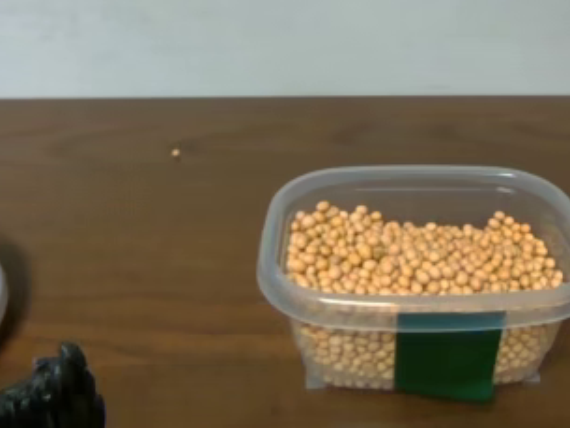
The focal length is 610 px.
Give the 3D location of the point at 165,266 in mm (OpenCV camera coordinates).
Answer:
(-74, 33, 405)

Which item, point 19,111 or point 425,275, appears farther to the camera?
point 19,111

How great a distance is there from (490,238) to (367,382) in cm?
9.9

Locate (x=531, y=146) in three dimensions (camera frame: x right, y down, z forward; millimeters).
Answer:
(217, -59, 505)

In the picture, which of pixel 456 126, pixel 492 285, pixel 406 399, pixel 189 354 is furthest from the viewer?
pixel 456 126

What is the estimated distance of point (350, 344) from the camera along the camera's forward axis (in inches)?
10.76

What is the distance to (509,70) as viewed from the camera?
0.586m

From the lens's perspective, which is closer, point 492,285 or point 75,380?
point 75,380

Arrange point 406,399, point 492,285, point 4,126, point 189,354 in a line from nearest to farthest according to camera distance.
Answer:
point 492,285
point 406,399
point 189,354
point 4,126

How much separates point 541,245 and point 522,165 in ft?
0.645

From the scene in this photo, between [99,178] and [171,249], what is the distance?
0.123 m

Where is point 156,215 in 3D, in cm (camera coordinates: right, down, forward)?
(-8.9, 0.1, 45.4)

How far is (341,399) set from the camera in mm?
305

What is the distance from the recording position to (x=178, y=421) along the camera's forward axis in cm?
30.4

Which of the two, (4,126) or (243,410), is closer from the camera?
(243,410)

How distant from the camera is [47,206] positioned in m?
0.477

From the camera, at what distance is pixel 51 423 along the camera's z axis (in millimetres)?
92

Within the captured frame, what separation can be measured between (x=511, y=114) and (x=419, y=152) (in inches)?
4.94

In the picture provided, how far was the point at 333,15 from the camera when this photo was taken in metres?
0.574

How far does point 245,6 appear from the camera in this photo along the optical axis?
57.7cm

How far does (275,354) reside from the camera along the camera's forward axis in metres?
0.333

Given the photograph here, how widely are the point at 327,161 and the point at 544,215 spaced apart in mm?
223

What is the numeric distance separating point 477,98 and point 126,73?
0.353 metres
